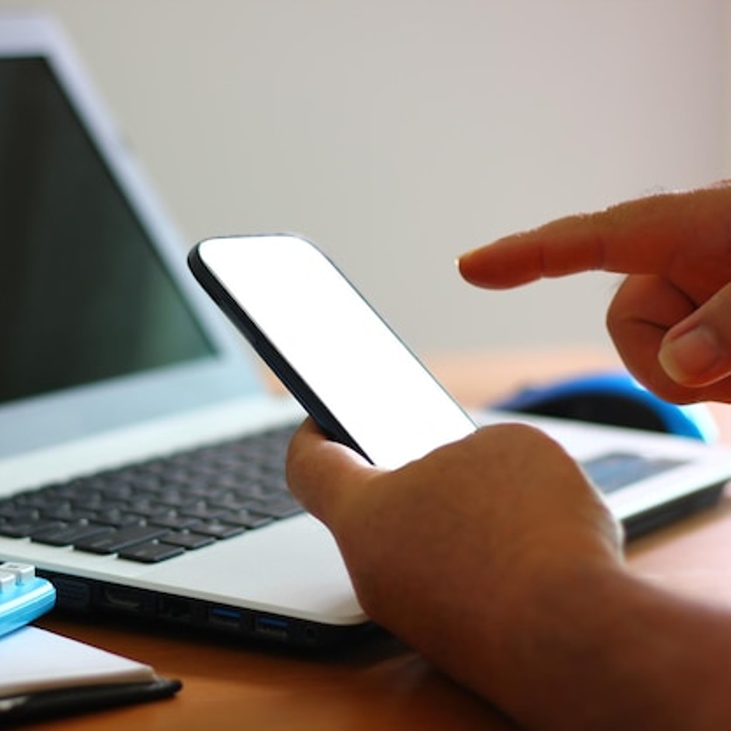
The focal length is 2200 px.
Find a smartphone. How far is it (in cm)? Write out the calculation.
Position in the image: (328, 347)
Edges: (209, 239), (437, 446)
Apparent size = √((437 − 209)² + (446 − 239)²) = 308 px
Physical size ≈ 9.7 cm
Depth = focal length × physical size ÷ apparent size = 2200 × 9.7 ÷ 308 = 69.3 cm
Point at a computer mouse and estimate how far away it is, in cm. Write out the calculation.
Position in the image: (612, 405)
Edges: (493, 404), (714, 419)
Apparent size = √((714 − 493)² + (419 − 404)²) = 222 px
Physical size ≈ 9.3 cm
Depth = focal length × physical size ÷ apparent size = 2200 × 9.3 ÷ 222 = 92.2 cm
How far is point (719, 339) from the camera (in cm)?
63.1
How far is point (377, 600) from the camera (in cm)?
60.0
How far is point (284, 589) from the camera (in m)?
0.639
